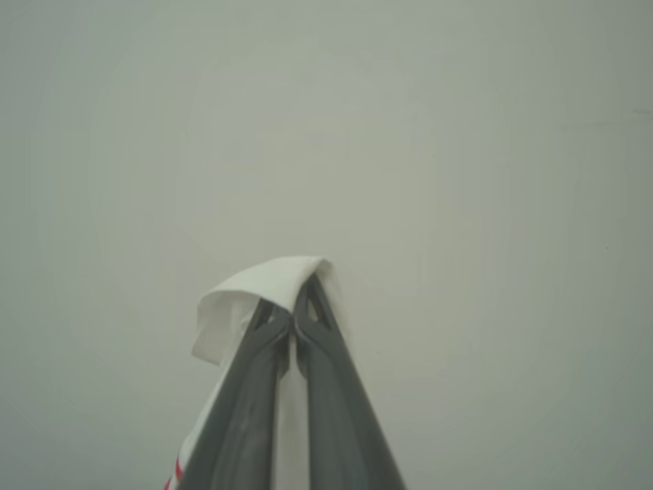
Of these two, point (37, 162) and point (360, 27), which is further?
point (37, 162)

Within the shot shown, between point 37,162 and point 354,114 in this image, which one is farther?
point 37,162

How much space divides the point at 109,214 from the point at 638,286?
2.249 ft

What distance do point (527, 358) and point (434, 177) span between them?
0.24 m

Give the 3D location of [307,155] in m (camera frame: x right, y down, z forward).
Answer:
(-0.024, -0.112, 0.432)

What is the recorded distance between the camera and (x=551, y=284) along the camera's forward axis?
0.38 metres

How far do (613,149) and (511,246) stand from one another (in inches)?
5.59

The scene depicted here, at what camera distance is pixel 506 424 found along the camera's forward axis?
0.39 metres

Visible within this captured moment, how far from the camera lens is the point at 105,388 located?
510 mm

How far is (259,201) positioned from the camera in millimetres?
444

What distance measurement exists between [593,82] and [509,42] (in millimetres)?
95

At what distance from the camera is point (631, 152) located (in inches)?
14.43

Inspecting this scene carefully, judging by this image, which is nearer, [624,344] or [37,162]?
[624,344]

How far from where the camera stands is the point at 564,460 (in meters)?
0.37

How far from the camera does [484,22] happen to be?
0.39 metres

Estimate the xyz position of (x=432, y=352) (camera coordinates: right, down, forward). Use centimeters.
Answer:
(13.1, 13.3, 41.4)

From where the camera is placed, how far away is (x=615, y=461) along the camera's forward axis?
358 mm

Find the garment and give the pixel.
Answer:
[252, 288]
